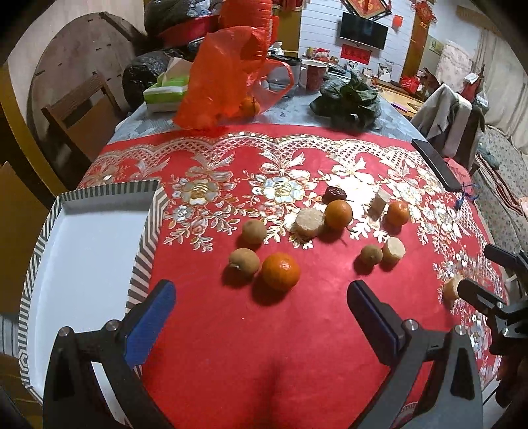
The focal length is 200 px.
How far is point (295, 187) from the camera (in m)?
0.262
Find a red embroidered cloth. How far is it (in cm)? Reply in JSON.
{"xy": [241, 355], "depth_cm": 15.1}
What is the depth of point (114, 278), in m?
0.181
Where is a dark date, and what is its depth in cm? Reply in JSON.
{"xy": [332, 191], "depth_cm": 24.1}
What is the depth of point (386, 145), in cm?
34.3
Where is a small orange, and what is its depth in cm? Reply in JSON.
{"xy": [281, 271], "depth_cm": 16.8}
